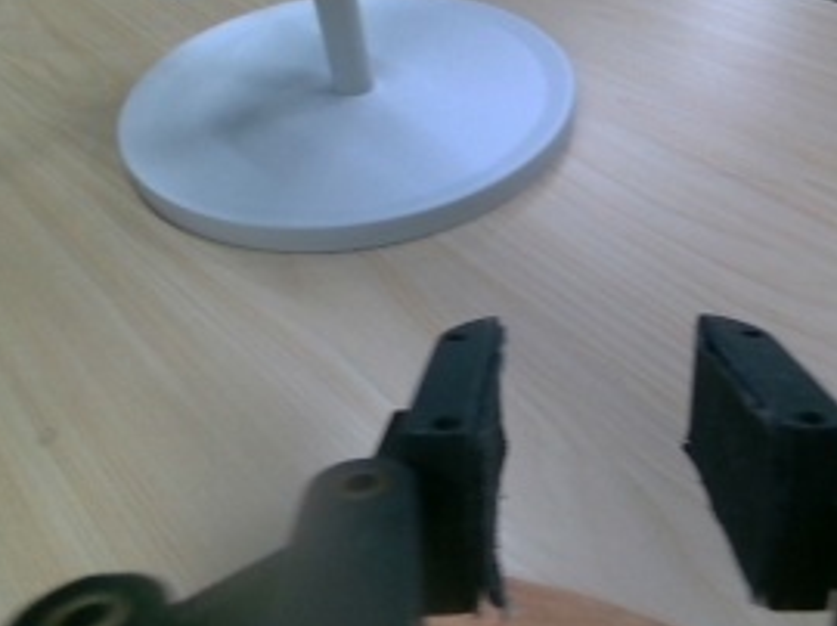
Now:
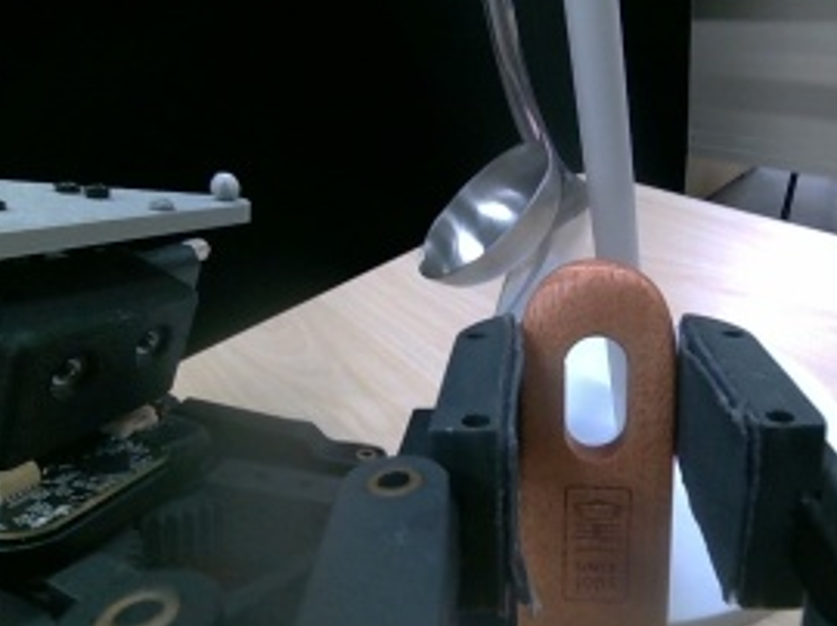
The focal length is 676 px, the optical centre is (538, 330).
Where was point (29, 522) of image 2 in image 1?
out of view
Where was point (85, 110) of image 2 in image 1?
out of view
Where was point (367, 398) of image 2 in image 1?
[68, 52]
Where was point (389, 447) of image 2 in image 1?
[88, 99]
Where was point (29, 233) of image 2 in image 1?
out of view
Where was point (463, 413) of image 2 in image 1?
on the gripper
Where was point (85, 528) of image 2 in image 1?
moved
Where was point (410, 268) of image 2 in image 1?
out of view
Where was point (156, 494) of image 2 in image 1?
out of view
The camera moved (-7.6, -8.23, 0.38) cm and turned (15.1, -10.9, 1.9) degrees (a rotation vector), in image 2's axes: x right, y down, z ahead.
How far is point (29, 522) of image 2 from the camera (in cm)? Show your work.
In image 1: out of view, so can't triangulate
Estimated depth ≈ 11.3 cm
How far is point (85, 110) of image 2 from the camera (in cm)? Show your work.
In image 1: out of view, so can't triangulate
Estimated depth ≈ 66.1 cm
